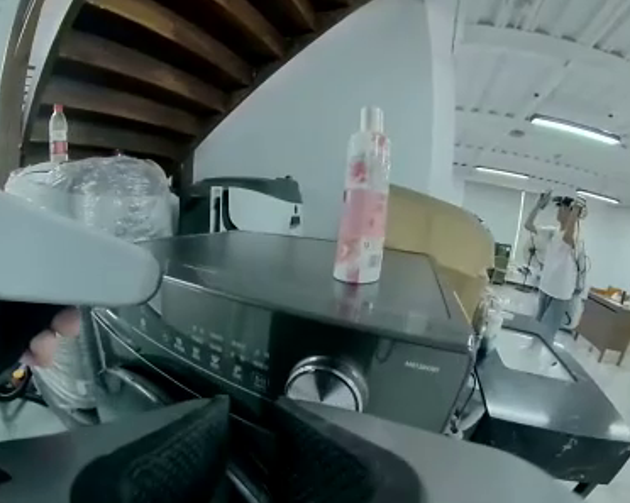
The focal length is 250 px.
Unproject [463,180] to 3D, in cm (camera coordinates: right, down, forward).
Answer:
(301.7, -143.3, 505.5)

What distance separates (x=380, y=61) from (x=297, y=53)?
0.533 meters

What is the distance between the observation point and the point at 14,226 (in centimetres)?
3.6

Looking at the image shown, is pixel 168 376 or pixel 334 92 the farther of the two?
pixel 334 92

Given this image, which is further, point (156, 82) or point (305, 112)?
point (305, 112)

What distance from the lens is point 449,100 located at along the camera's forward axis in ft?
5.810

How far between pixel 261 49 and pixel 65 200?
4.800ft

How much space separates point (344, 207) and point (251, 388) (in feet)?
0.766

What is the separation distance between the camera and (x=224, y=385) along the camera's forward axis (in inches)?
9.32

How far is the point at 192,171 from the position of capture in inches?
75.16

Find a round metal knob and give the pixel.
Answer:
[324, 381]

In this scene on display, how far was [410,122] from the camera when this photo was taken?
1464 mm

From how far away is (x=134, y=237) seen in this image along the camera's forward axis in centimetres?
71.5

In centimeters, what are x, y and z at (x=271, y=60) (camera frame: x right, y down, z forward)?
(-22.0, -127.5, 149.9)

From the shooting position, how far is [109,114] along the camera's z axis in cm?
107.0

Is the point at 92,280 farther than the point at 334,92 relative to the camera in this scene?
No

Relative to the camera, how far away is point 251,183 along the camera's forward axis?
1.254 m

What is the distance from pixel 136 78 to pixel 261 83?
0.847 m
